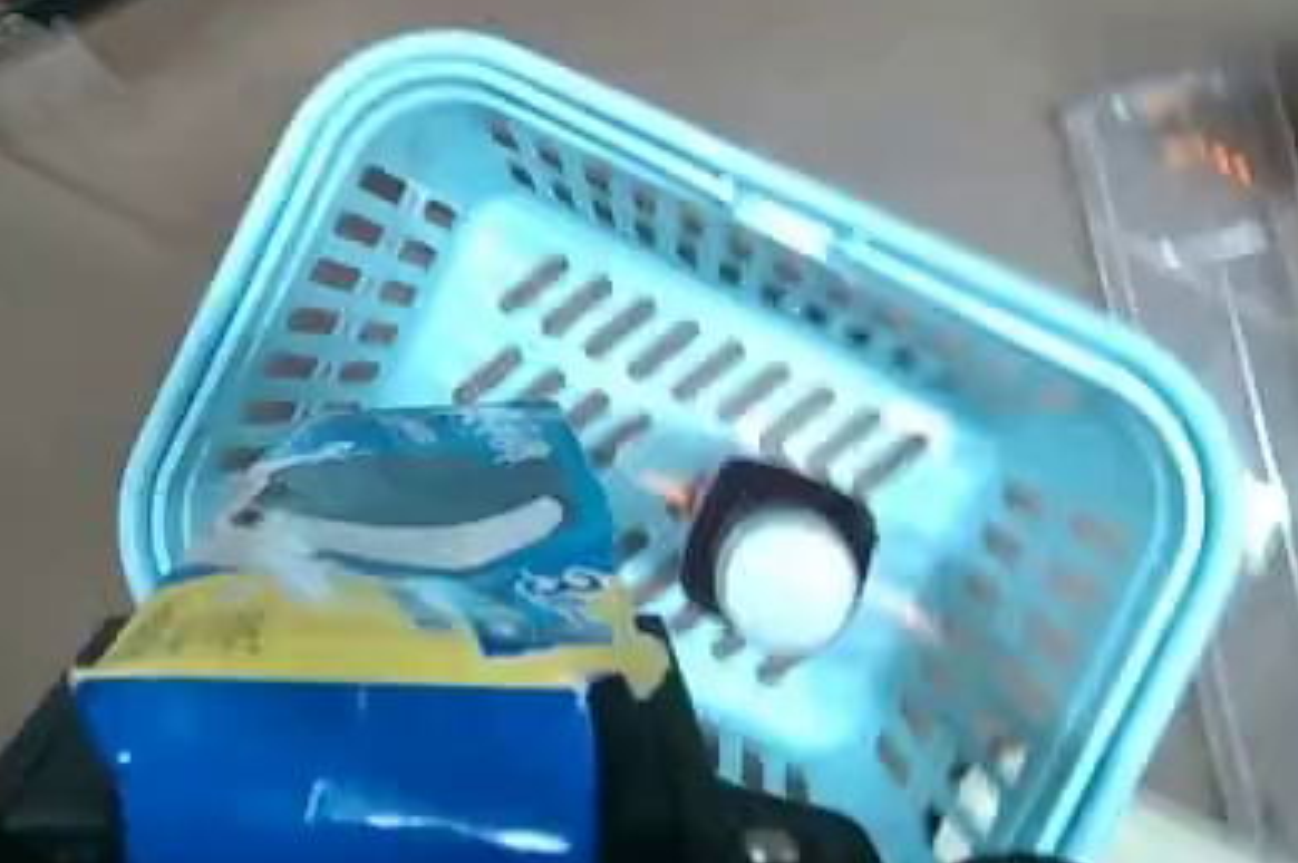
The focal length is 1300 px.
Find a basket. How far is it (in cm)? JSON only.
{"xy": [476, 222], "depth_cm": 59.5}
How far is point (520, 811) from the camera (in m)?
0.11
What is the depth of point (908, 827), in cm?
46.2
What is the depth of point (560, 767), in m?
0.11
